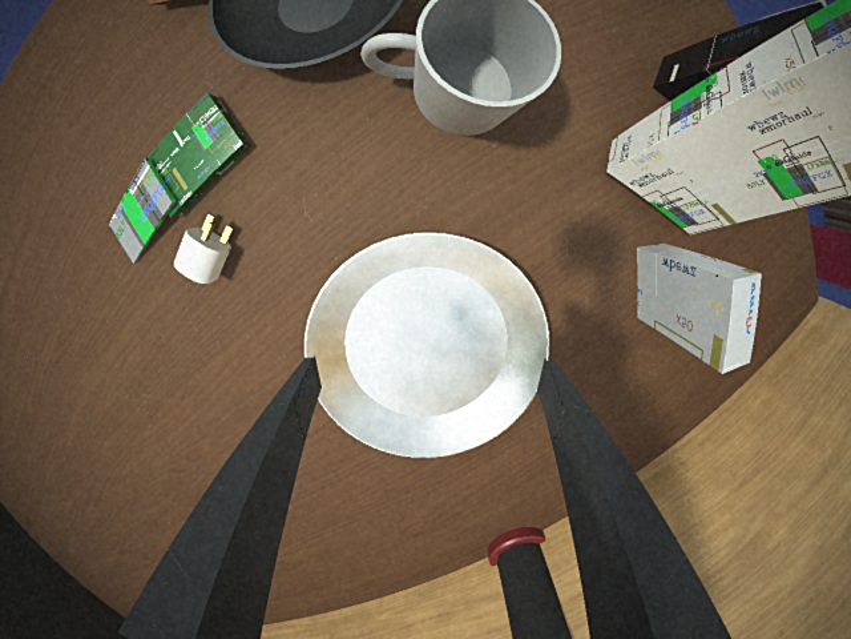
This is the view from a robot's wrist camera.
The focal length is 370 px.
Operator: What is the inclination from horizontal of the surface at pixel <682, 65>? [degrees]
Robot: 90°
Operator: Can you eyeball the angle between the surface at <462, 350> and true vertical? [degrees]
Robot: 90°
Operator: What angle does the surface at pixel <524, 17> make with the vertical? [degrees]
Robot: 0°
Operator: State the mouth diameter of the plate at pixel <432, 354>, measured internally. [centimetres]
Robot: 21.3 centimetres
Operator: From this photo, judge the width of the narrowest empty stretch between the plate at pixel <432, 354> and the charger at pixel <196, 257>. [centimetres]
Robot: 9.2 centimetres
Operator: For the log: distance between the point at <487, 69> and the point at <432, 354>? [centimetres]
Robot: 26.0 centimetres
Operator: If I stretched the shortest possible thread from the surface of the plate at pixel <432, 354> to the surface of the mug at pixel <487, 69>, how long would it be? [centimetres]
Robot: 8.3 centimetres
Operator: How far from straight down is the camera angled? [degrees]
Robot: 19°
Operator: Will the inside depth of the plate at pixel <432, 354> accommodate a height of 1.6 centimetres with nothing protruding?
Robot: yep
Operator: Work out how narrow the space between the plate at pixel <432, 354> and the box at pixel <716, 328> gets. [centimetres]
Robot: 11.3 centimetres
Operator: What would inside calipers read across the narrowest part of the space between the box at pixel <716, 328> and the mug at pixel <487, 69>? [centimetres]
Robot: 17.7 centimetres
